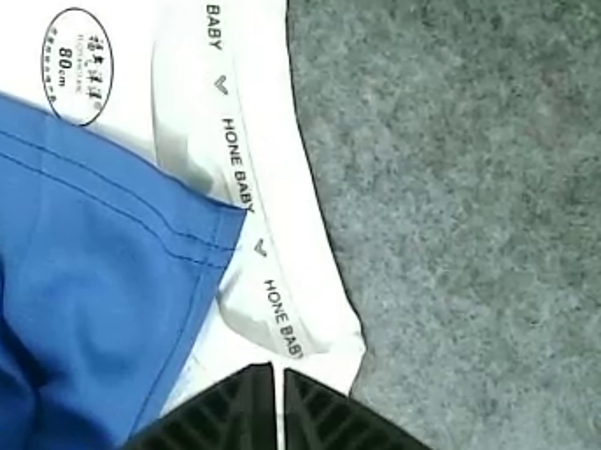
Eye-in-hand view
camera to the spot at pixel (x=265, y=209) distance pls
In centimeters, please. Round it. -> 23 centimeters
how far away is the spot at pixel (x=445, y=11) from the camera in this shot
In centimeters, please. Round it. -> 22 centimeters
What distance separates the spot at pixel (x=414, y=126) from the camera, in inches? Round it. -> 9 inches
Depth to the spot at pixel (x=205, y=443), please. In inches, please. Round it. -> 4 inches
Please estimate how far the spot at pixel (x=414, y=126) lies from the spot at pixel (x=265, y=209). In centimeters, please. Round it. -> 5 centimeters
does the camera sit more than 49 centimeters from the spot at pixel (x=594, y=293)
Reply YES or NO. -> NO
